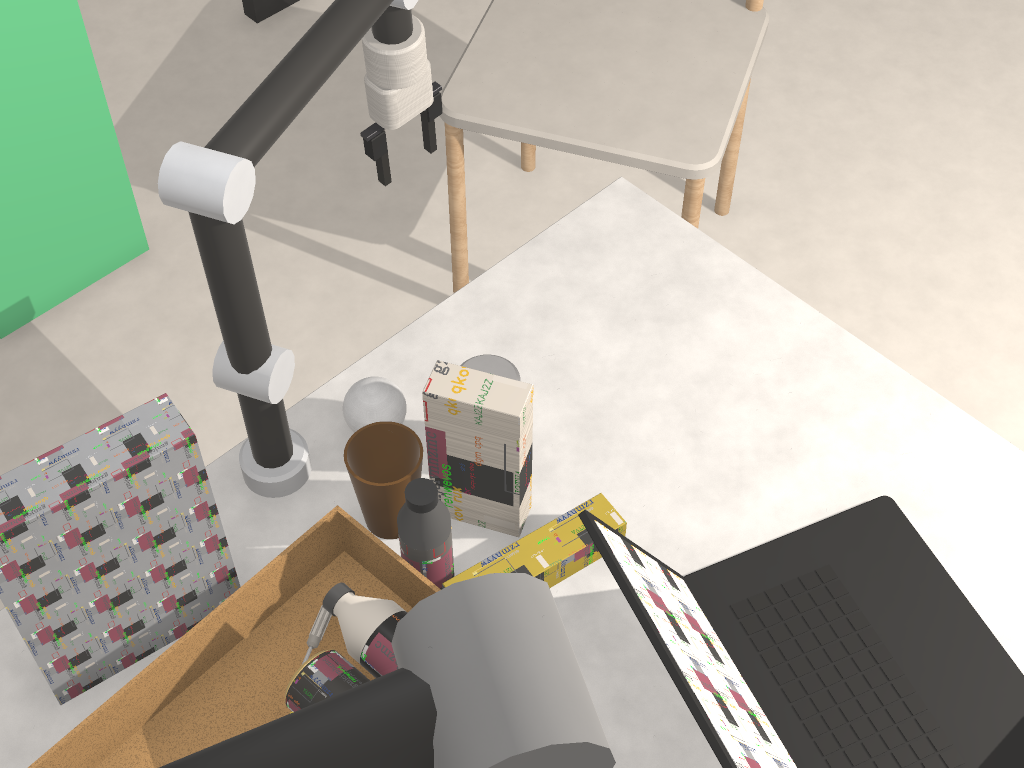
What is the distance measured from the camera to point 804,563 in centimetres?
139.6

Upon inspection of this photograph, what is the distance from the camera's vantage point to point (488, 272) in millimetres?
1655

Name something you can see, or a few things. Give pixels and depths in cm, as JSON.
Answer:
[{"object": "box", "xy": [111, 547], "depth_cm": 120.4}, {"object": "laptop", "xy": [829, 649], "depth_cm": 133.6}]

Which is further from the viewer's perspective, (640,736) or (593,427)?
(593,427)

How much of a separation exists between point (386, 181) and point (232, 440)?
2.874 feet

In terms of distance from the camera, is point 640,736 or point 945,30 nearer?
point 640,736

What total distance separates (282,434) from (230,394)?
1010 mm

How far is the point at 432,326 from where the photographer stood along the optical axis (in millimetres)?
1604

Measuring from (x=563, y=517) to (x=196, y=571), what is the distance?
1.163ft

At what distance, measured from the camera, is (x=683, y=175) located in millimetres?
2079

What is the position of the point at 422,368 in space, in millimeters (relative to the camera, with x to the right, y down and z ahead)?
(-99, -17, 1566)

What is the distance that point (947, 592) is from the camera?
4.512ft

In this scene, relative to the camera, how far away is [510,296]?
1.63m

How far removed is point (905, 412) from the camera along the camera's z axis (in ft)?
5.01

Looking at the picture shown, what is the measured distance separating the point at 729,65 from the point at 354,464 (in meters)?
1.11

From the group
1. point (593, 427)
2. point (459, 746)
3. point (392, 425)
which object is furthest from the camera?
point (593, 427)

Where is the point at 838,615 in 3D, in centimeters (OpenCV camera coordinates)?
(31.2, 22.1, 135.9)

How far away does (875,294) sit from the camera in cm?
252.5
